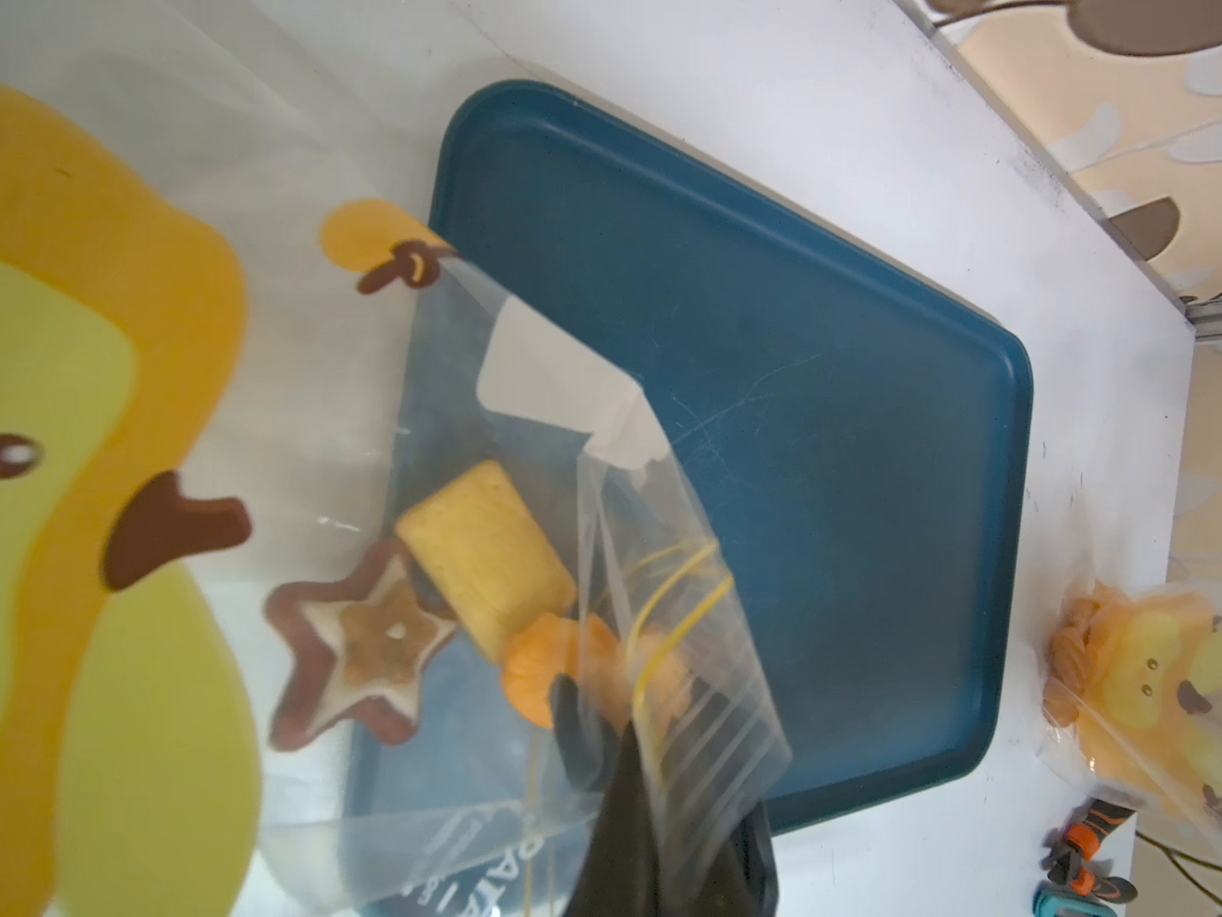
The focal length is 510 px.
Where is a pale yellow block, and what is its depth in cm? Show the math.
Location: (477, 542)
Edges: (441, 489), (535, 619)
Size in pixels = √((535 - 441)² + (619 - 489)²) = 160 px
Actual size ≈ 4.6 cm
Distance = focal length · actual size / size in pixels = 510 · 4.6 / 160 = 14.7 cm
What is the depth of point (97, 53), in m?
0.127
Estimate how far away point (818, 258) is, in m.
0.250
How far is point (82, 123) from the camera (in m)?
0.125
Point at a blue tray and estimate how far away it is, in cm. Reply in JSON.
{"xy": [839, 396], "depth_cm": 26.2}
